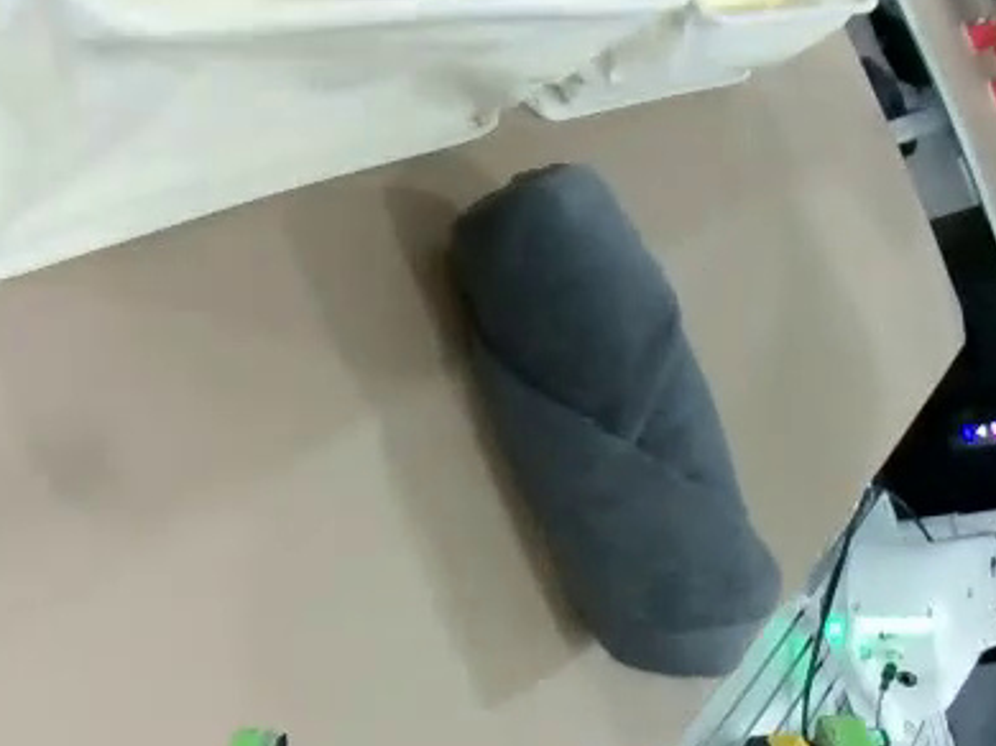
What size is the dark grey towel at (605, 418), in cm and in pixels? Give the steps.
Actual size ≈ 21.4 cm
Edge pixels: (517, 180), (701, 673)
Apparent size = √((701 − 517)² + (673 − 180)²) = 526 px
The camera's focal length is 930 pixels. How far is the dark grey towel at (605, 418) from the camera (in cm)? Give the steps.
Distance from the camera = focal length × actual size / apparent size = 930 × 21.4 / 526 = 37.8 cm
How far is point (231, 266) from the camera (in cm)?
32.6
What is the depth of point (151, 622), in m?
0.285
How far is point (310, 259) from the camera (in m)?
0.354
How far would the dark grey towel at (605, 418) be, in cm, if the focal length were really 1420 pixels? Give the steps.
Distance from the camera = focal length × actual size / apparent size = 1420 × 21.4 / 526 = 57.8 cm
